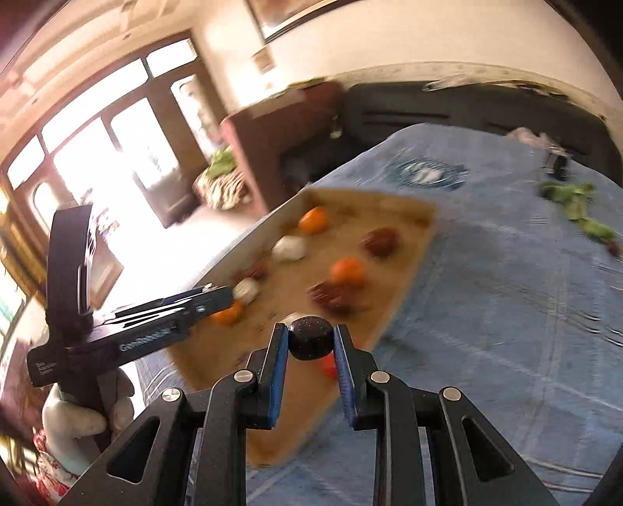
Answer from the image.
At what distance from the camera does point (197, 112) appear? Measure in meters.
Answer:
about 2.528 meters
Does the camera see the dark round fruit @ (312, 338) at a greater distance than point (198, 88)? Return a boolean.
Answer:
false
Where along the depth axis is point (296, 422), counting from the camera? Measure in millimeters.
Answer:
about 159 millimeters
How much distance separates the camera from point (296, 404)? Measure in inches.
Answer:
about 6.7 inches
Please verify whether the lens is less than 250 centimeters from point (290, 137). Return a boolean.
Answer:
true
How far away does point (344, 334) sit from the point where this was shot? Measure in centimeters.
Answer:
about 10.6 centimeters
